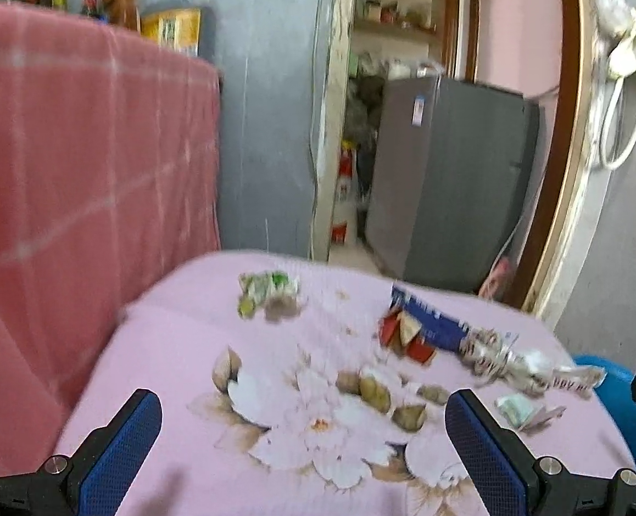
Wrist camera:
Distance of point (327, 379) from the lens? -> 21.7 centimeters.
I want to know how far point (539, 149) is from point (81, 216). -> 136.7 centimeters.
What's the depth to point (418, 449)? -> 17.0 centimeters.
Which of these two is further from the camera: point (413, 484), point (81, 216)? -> Point (81, 216).
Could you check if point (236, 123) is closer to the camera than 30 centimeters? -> No.
